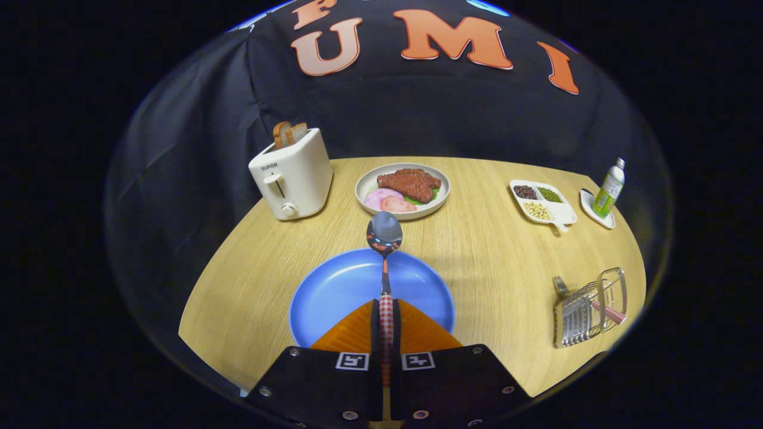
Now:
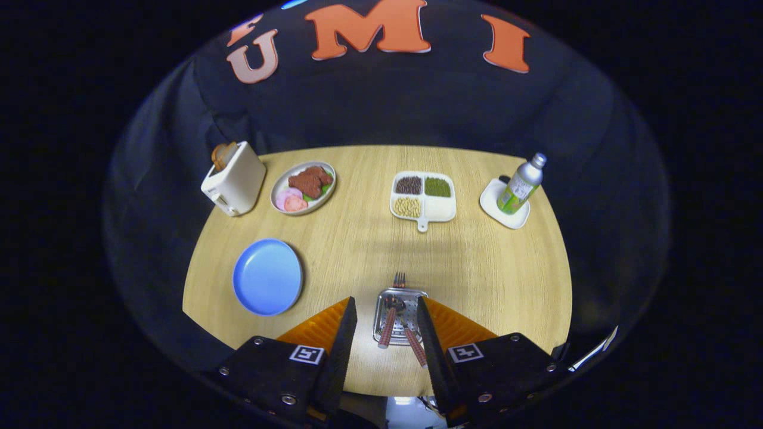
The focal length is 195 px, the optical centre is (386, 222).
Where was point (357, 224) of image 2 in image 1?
[493, 230]
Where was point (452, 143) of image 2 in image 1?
[530, 160]
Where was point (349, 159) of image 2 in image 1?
[444, 167]
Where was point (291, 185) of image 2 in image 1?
[382, 185]
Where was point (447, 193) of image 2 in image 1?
[559, 199]
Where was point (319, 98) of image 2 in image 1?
[401, 102]
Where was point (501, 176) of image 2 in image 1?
[582, 188]
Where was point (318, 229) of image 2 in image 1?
[442, 238]
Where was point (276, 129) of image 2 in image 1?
[338, 135]
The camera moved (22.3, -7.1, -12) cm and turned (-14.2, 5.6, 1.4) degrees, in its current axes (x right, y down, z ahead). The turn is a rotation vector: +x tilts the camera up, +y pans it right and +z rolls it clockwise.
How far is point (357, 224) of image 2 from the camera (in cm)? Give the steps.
Match in image 1: (493, 230)
Lens distortion: too large to triangulate
Estimated depth ≈ 43.8 cm
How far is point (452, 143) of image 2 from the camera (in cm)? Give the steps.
Match in image 1: (530, 160)
Lens distortion: too large to triangulate
Estimated depth ≈ 61.2 cm
